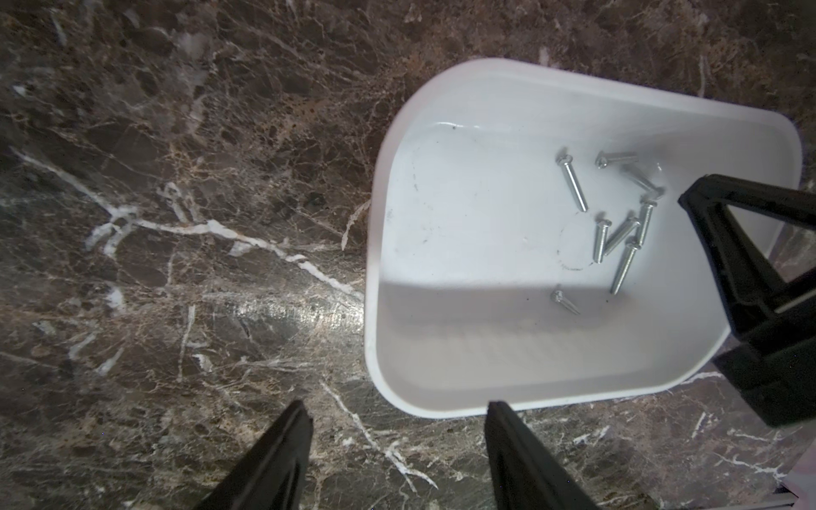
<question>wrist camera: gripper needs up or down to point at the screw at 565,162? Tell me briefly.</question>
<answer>Up in the wrist-cam view.</answer>
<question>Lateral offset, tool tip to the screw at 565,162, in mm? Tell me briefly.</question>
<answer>Estimate: 110 millimeters to the right.</answer>
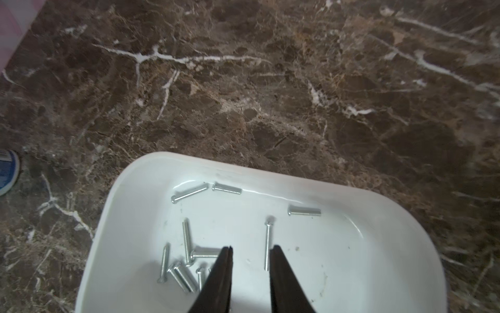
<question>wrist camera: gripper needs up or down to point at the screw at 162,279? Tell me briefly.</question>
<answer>Down in the wrist-cam view.</answer>
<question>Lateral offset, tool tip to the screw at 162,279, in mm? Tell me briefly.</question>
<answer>Estimate: 96 millimeters to the left.</answer>
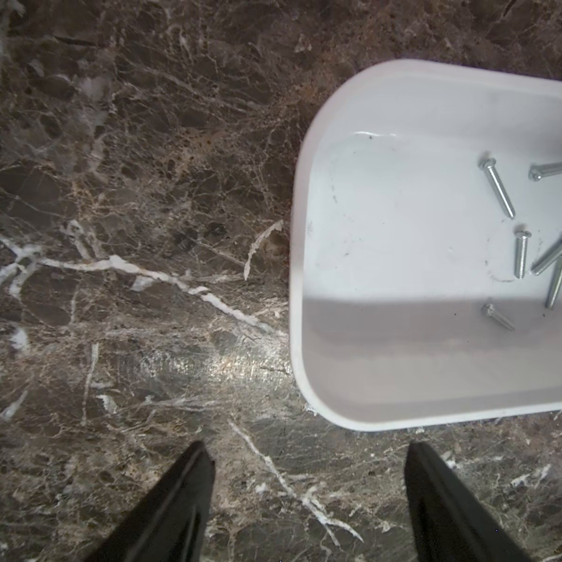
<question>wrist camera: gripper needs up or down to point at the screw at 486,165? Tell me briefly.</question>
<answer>Up in the wrist-cam view.</answer>
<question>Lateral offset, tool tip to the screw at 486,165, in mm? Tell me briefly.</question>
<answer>Estimate: 115 millimeters to the right.</answer>
